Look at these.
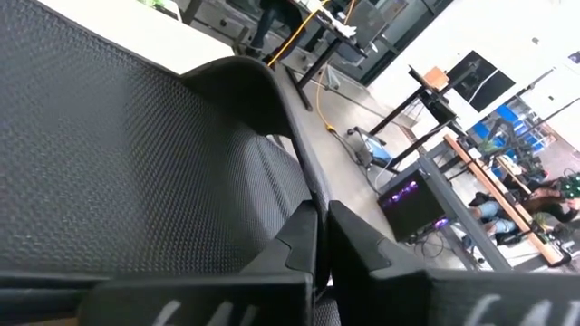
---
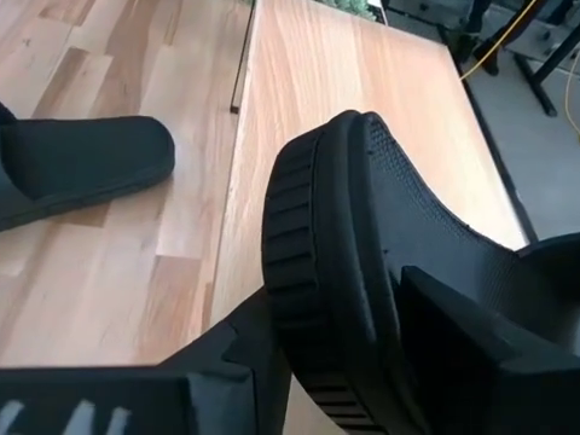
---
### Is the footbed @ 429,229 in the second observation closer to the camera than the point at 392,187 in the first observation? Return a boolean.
True

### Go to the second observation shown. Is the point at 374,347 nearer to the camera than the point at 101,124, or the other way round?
The point at 374,347

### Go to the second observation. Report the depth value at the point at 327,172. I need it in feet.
0.3 ft

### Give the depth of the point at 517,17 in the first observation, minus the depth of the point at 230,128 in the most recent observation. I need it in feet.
11.4 ft

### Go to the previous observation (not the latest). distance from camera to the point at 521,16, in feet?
12.7 ft

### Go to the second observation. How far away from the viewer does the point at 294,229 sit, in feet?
0.3 ft

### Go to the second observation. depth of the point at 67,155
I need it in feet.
1.1 ft

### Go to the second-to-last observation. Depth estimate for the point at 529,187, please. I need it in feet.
8.7 ft

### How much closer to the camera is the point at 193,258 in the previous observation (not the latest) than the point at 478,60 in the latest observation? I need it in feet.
8.8 ft

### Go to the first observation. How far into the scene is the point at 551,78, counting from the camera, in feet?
10.5 ft

